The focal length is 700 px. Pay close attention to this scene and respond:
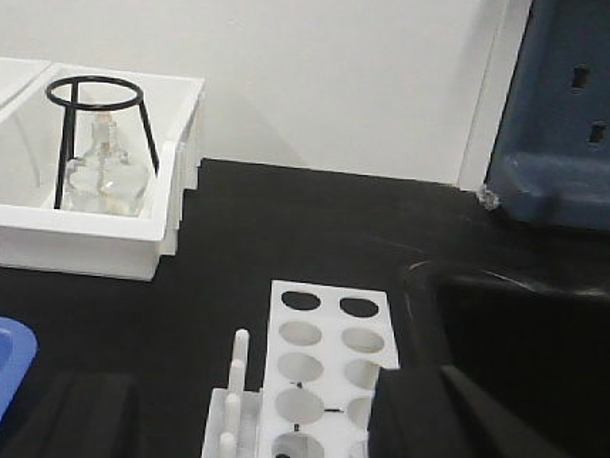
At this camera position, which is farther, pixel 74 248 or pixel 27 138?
pixel 27 138

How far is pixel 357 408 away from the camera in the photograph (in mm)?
334

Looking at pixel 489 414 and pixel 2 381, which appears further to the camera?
pixel 2 381

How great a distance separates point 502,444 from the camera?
0.09 meters

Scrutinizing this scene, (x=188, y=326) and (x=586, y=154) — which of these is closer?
(x=188, y=326)

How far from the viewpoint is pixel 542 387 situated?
2.115 feet

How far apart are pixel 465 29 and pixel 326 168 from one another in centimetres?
20.8

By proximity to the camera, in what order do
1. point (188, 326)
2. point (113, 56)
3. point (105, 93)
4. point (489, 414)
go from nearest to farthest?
point (489, 414) → point (188, 326) → point (105, 93) → point (113, 56)

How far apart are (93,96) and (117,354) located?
258mm

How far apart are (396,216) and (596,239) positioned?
0.20 m

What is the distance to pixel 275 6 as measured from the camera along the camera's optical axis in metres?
0.73

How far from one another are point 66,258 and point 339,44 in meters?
0.37

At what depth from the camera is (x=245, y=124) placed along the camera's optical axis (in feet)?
2.60

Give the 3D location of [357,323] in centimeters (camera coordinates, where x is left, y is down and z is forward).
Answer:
(-2.9, 5.3, 39.4)

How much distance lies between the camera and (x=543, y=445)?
90 mm

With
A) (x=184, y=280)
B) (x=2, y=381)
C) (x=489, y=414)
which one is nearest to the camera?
(x=489, y=414)

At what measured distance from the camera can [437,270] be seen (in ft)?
2.11

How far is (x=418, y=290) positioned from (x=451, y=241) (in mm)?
105

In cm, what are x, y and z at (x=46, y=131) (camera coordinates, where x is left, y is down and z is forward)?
(24.1, -9.1, 64.2)

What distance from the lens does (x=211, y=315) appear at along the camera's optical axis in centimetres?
54.4

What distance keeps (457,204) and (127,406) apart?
27.45 inches

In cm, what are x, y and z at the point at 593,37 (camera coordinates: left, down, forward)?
(-27.8, -18.6, 71.2)

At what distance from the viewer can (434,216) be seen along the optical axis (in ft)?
2.42
